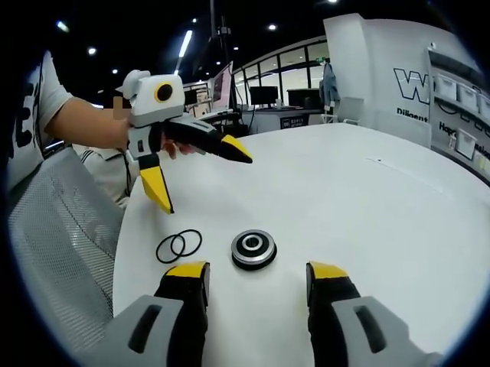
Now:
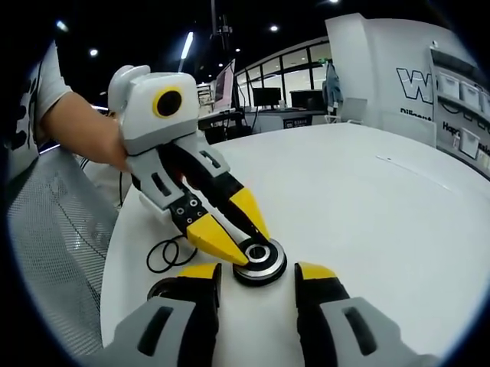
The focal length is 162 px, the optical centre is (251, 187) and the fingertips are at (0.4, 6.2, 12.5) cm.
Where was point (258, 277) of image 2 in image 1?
[252, 262]
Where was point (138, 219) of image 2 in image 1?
[147, 214]
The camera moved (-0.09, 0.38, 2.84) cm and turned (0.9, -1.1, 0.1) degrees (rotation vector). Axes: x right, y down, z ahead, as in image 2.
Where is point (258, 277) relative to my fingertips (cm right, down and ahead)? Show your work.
Same point in image 1: (252, 262)
Lens distortion: too large to triangulate
Estimated depth ≈ 10.5 cm
Right of the camera ≈ 0.5 cm
Down from the camera ≈ 6.5 cm
From the fingertips = (right, down, depth) − fingertips = (0.5, 6.5, 10.5) − (0.4, 6.2, 12.5) = (0.1, 0.3, -2.0) cm
Between the fingers? yes
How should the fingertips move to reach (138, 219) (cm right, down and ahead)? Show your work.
Same point in image 1: (147, 214)
Lens distortion: too large to triangulate
Estimated depth ≈ 20.7 cm
Right of the camera ≈ -17.8 cm
Down from the camera ≈ 5.1 cm
From the fingertips = (right, down, depth) − fingertips = (-17.8, 5.1, 20.7) − (0.4, 6.2, 12.5) = (-18.2, -1.1, 8.2) cm
Between the fingers? no
